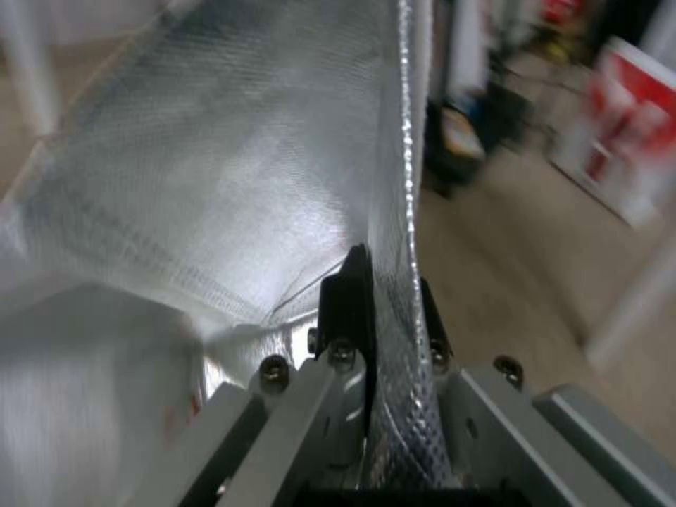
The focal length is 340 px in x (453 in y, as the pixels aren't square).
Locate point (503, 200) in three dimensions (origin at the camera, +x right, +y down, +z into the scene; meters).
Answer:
(0.458, -0.120, 0.957)

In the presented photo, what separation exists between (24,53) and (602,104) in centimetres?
150.0

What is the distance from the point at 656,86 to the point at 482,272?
65.9cm

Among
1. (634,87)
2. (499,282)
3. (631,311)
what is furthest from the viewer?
(634,87)

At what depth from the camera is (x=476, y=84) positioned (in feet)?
3.455

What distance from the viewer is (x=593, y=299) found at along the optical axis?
776mm

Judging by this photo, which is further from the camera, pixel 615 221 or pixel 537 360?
pixel 615 221

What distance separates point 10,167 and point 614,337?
1265 millimetres

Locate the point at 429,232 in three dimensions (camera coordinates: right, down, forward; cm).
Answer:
(21.4, -4.4, 82.2)

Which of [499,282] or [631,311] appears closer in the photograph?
[631,311]

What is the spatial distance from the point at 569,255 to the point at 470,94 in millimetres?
484

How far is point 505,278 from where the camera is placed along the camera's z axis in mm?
770

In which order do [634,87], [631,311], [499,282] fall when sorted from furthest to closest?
[634,87]
[499,282]
[631,311]

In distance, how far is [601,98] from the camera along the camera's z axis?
99.2 cm

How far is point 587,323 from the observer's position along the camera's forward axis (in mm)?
727

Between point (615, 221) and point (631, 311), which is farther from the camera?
point (615, 221)

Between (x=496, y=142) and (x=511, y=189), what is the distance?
0.154 metres

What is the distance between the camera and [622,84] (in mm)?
955

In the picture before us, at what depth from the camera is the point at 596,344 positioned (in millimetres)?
667

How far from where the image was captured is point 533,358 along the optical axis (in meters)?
0.651

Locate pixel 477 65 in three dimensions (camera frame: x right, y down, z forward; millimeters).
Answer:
(410, -431, 1014)

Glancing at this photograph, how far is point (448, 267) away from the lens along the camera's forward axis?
0.762m

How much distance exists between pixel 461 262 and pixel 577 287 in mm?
284
